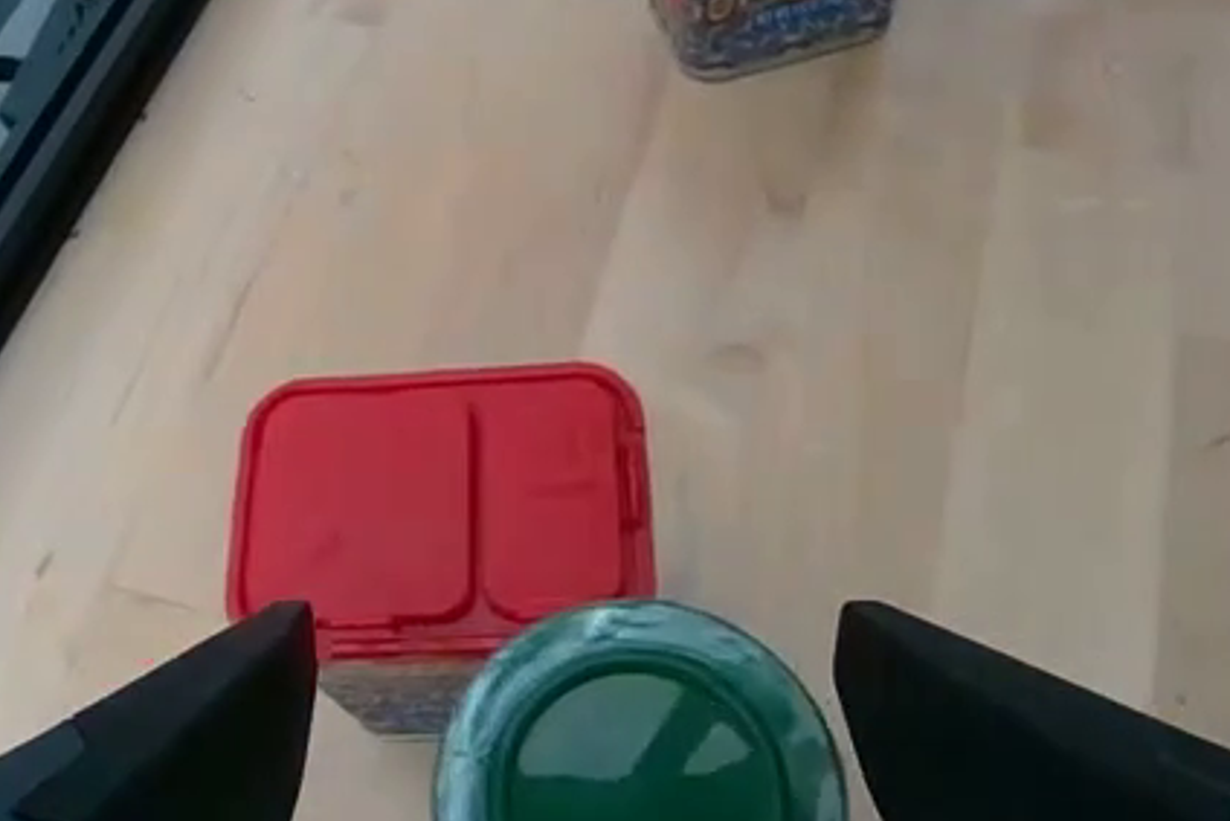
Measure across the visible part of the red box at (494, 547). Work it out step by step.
True size ≈ 6.4 cm
Edges: (227, 563), (650, 538)
Size in pixels = √((650 - 227)² + (563 - 538)²) = 424 px
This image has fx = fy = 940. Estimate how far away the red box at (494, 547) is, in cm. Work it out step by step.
Distance = focal length · true size / size in pixels = 940 · 6.4 / 424 = 14.2 cm
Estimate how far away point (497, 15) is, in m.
0.297
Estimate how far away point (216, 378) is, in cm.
25.3
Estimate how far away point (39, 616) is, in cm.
23.0
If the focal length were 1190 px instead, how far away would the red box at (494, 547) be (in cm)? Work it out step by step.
Distance = focal length · true size / size in pixels = 1190 · 6.4 / 424 = 18.0 cm
